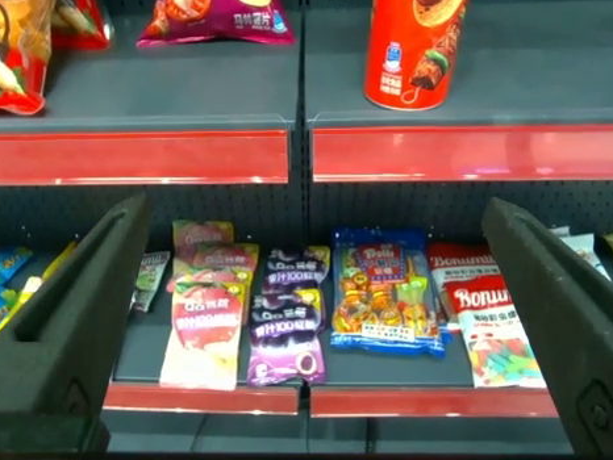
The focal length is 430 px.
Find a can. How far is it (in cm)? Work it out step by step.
Location: (417, 12)
Opposite edges: (368, 41), (456, 51)
Apparent size = √((456 − 368)² + (51 − 41)²) = 89 px
True size ≈ 6.3 cm
Depth = focal length × true size / apparent size = 430 × 6.3 / 89 = 30.4 cm
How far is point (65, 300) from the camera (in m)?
0.085
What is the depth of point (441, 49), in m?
0.301
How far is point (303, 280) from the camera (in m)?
0.712
